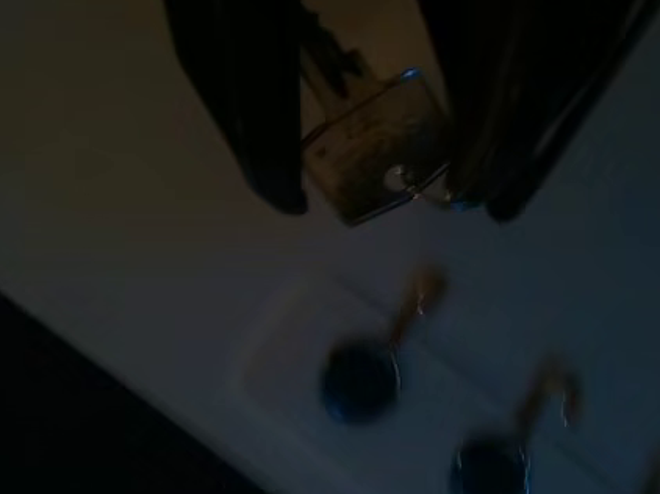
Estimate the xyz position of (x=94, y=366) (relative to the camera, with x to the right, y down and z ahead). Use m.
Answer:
(-0.058, 0.030, 0.152)

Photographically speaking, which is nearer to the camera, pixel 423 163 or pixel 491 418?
pixel 423 163

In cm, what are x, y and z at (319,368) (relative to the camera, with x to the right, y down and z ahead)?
(-0.3, 3.0, 15.5)

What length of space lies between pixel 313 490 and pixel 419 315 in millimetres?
52

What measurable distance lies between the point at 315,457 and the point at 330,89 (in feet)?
0.31

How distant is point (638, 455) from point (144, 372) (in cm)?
12.9

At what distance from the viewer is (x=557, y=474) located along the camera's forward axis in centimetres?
15.8

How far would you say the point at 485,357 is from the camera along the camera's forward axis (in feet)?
0.52

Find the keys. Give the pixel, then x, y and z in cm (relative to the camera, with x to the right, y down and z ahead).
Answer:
(374,155), at (0.7, -1.5, 10.3)

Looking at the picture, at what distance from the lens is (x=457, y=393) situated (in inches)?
6.18

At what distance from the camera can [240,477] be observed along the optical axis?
153 millimetres

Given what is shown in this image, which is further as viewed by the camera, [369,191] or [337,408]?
[337,408]

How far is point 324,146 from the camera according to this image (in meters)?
0.10

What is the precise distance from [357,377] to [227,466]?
3.9 centimetres

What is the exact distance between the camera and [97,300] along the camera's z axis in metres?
0.15

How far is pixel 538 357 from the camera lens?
0.16 metres

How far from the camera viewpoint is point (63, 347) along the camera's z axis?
152 millimetres
